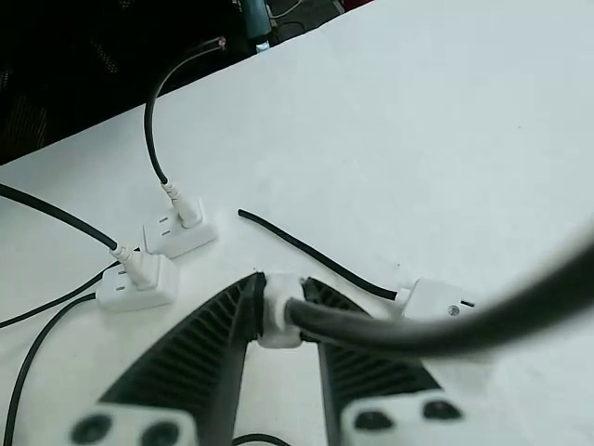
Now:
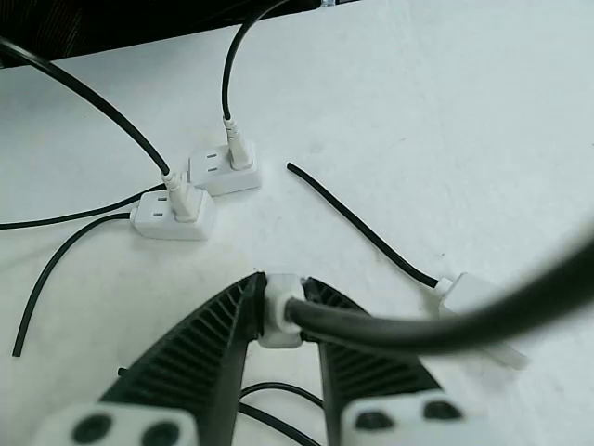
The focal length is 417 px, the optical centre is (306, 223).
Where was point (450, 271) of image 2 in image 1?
[408, 280]
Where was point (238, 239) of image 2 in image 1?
[203, 294]
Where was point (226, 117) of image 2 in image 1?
[164, 182]
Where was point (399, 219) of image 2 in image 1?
[352, 240]
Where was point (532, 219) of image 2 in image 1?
[476, 213]
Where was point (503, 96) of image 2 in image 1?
[427, 102]
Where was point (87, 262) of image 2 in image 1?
[63, 349]
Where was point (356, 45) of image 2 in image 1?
[285, 85]
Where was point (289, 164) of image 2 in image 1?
[239, 211]
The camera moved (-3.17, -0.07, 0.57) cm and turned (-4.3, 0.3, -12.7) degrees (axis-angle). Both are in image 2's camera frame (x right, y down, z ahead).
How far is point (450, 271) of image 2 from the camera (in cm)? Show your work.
In image 1: (408, 280)
Lens distortion: small
Without the rotation = (408, 280) rotated by (4.3, -0.3, 12.7) degrees = (393, 269)
Shift in x = 393 - 450 = -57 px
Pixels from centre = 393 - 306 = 87 px
Depth = (focal length · move right - pixels from centre · move ahead) / shift = (417 · (-3.17) - 87 · 0.57) / (-57) = (-1321.89 - 49.59) / (-57) = -1371.48 / (-57) = 24.1 cm
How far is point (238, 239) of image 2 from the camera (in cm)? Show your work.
In image 1: (203, 294)
Lens distortion: small
Without the rotation = (203, 294) rotated by (4.3, -0.3, 12.7) degrees = (192, 238)
Shift in x = 192 - 238 = -46 px
Pixels from centre = 192 - 306 = -114 px
Depth = (focal length · move right - pixels from centre · move ahead) / shift = (417 · (-3.17) - (-114) · 0.57) / (-46) = (-1321.89 - (-64.98)) / (-46) = -1256.91 / (-46) = 27.3 cm
